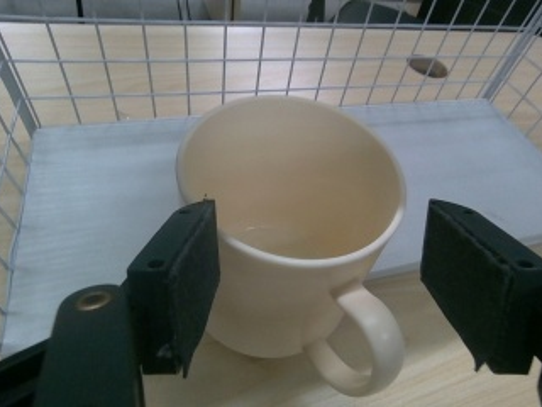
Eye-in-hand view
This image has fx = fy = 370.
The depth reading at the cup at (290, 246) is 20.8 centimetres.
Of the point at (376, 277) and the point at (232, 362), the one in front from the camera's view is the point at (232, 362).
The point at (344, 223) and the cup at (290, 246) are 3.8 centimetres apart.
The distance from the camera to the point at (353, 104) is 33.5 centimetres.
